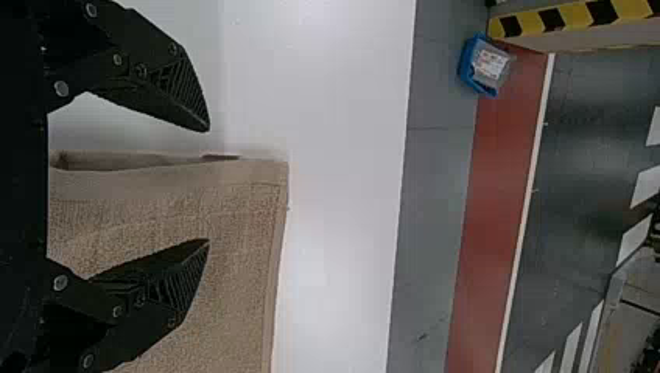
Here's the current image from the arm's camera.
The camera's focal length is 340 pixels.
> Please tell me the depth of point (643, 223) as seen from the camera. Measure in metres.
Around 5.89 m
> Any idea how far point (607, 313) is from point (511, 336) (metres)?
Around 3.48 m
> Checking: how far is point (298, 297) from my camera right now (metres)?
Around 0.32 m
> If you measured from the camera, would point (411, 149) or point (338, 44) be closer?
Point (338, 44)
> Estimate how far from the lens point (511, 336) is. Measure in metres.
Around 2.99 m
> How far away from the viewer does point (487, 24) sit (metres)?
Around 1.77 m
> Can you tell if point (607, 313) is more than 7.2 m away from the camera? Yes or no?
No
